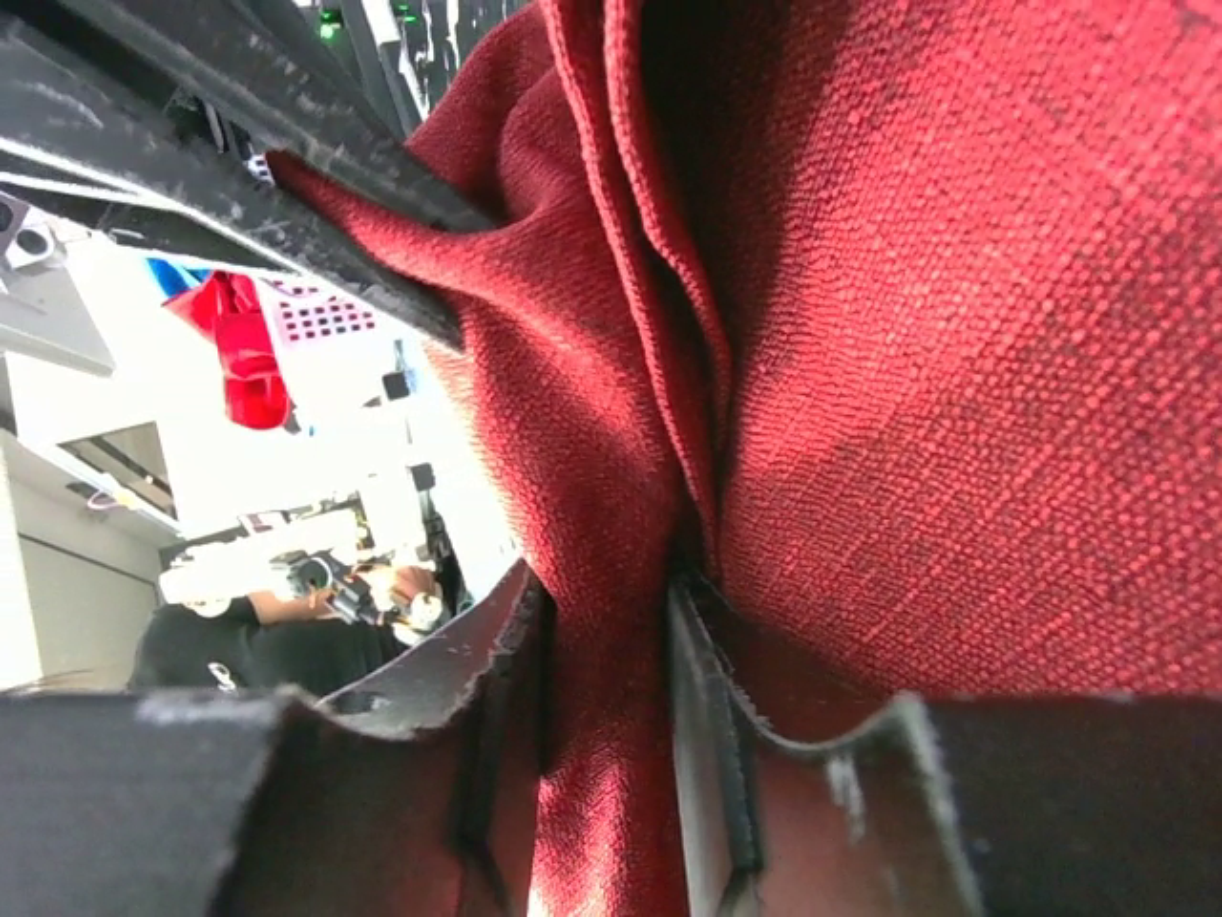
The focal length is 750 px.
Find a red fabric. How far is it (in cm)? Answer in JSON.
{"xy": [222, 306], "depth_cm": 67.0}
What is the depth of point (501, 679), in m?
0.09
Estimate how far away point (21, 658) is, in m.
2.84
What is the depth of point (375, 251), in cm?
9.7
